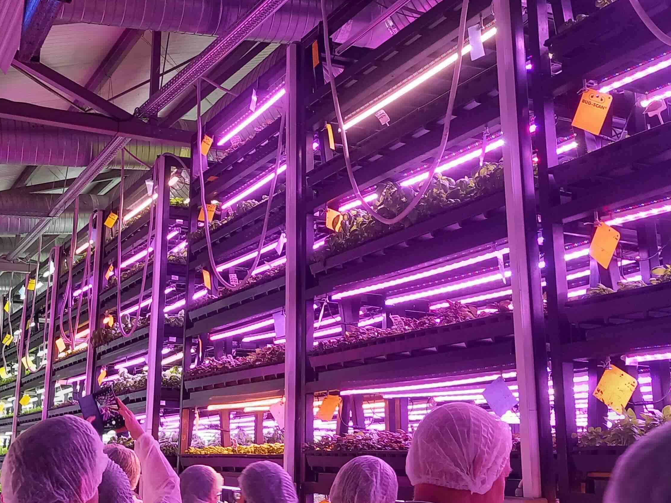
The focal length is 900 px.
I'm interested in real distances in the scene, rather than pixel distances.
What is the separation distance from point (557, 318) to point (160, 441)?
6.46 meters

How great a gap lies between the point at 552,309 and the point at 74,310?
1133 cm

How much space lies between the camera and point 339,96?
6.54 m

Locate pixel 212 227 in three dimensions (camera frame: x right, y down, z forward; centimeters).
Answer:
(-120, -24, 868)

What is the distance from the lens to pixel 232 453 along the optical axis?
7.54 metres

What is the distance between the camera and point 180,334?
393 inches

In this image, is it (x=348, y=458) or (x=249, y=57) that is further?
(x=249, y=57)

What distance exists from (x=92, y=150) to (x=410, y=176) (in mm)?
7063

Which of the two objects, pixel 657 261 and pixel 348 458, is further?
pixel 348 458

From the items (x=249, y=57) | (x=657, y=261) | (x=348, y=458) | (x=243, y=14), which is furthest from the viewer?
(x=249, y=57)

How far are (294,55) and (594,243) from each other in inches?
146

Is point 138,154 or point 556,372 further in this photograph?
point 138,154

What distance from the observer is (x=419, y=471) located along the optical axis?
2495 millimetres

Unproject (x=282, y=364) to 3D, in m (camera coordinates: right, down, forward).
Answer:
(-0.41, 0.85, 6.92)

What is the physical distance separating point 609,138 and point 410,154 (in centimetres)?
127

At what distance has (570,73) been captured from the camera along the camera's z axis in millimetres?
4406

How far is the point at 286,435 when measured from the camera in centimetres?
658

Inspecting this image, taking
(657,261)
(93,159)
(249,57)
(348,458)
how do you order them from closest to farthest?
(657,261), (348,458), (249,57), (93,159)

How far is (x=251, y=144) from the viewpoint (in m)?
8.15

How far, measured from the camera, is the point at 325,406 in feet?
21.0

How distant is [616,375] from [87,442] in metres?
2.54

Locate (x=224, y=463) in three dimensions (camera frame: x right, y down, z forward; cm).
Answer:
(-93, 176, 757)

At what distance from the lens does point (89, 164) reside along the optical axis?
1166cm
